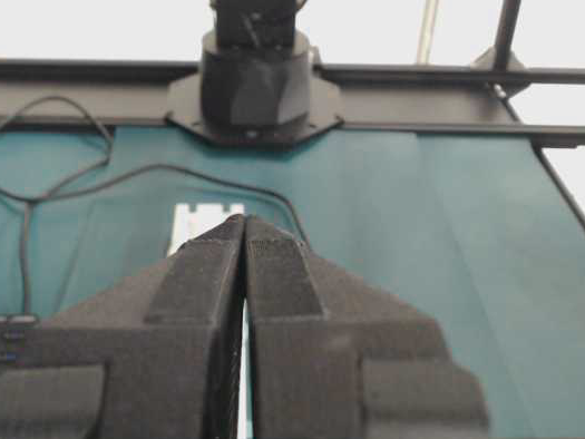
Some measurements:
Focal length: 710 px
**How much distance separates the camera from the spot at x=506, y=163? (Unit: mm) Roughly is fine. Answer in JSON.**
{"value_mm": 779}

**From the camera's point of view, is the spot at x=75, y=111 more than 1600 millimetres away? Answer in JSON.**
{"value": false}

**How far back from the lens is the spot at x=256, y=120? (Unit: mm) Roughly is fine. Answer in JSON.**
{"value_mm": 778}

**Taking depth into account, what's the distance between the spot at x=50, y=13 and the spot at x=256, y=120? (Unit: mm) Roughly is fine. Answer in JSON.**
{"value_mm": 608}

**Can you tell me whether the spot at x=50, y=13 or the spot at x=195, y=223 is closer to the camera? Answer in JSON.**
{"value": "spot at x=195, y=223"}

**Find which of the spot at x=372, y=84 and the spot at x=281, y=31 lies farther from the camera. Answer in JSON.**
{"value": "spot at x=372, y=84"}

